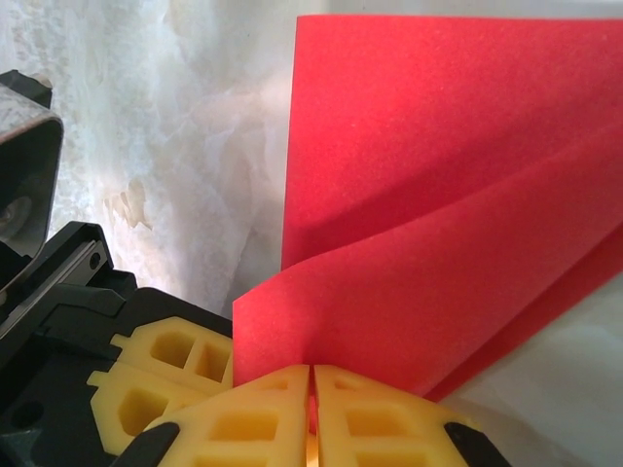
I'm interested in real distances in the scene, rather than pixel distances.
For the log: distance between the spot at pixel x=301, y=245 and the spot at pixel x=456, y=192? Roughly is fine. Answer: roughly 42mm
delta depth the spot at pixel x=128, y=261 vs the spot at pixel x=198, y=338? Roughly is fine. Answer: roughly 126mm
Give the 3D distance separating the spot at pixel x=539, y=251 and the spot at pixel x=198, y=338. Roughly is fine. Answer: roughly 85mm
Along the viewing direction, how far away is the spot at pixel x=301, y=245? Roughly is fine. Answer: roughly 101mm
Distance of the spot at pixel x=539, y=251 from camera < 140mm? Answer: yes
Distance of the spot at pixel x=456, y=192 from the lens? Roughly is fine. Answer: roughly 73mm
What depth does the camera see the spot at pixel x=475, y=392 at? Roughly is fine. Answer: roughly 78mm
Depth of the spot at pixel x=478, y=381 from the viewer? Roughly is fine. Answer: roughly 77mm
